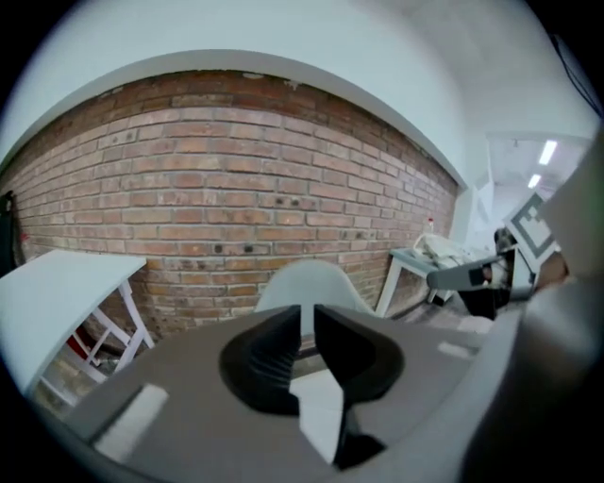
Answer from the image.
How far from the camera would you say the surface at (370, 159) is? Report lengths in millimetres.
About 591 mm.
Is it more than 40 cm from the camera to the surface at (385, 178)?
yes
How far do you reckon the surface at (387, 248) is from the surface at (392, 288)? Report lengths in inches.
Close to 10.8 in.
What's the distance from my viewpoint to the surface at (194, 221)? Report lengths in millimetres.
Somewhere near 417 mm.
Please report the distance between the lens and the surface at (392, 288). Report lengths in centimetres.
81.1 cm, roughly.
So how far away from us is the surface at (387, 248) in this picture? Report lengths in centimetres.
The camera is 78.4 cm from the surface at (387, 248).
